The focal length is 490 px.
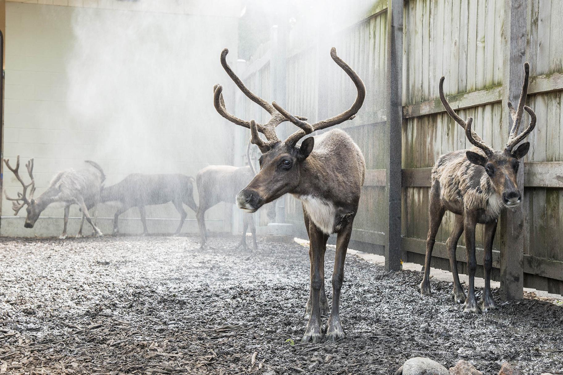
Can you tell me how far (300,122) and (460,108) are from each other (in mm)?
2367

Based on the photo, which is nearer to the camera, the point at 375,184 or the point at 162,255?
the point at 375,184

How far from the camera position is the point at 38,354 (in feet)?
11.4

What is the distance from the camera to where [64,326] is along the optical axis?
13.5ft

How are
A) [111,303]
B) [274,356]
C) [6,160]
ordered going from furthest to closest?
1. [6,160]
2. [111,303]
3. [274,356]

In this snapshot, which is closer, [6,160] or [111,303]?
[111,303]

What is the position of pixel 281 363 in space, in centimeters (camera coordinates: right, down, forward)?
(0, 117, 328)

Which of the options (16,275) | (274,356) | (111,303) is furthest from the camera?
(16,275)

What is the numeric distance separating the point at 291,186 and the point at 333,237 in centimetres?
466

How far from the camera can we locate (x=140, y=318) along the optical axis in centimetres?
438

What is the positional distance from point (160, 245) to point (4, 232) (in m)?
4.11

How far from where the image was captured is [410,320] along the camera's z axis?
4.27m

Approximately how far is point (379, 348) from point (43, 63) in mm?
10430

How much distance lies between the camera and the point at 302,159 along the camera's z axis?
3863 mm

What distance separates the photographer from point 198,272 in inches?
262

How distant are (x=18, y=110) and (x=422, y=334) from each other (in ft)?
33.7

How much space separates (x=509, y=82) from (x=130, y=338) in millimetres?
3951

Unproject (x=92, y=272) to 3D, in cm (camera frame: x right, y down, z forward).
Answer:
(-250, 112, 654)

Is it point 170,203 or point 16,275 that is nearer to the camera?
point 16,275

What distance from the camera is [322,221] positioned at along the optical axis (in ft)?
13.0

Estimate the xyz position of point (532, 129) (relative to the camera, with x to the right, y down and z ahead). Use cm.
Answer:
(211, -49, 417)

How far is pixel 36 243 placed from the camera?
9.61 m

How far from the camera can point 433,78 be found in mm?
5820
